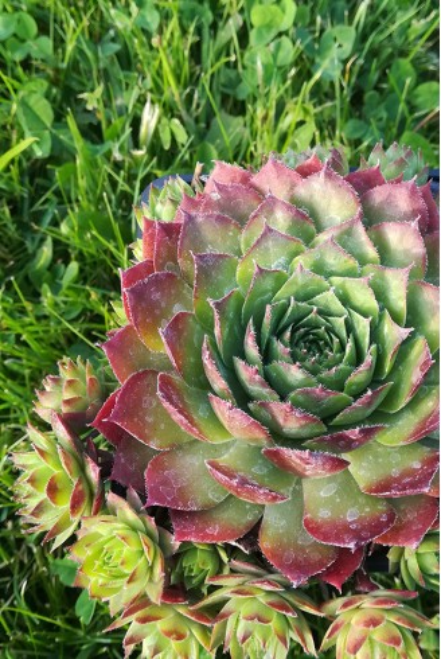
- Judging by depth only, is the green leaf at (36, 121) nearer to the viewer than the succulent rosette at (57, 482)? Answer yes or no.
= no
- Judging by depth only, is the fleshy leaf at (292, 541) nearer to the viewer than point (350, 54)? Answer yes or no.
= yes
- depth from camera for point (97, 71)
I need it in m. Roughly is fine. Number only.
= 0.55
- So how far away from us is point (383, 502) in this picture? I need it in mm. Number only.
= 340
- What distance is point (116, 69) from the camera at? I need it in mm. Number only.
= 547
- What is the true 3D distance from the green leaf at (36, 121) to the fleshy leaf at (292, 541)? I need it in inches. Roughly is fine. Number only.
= 10
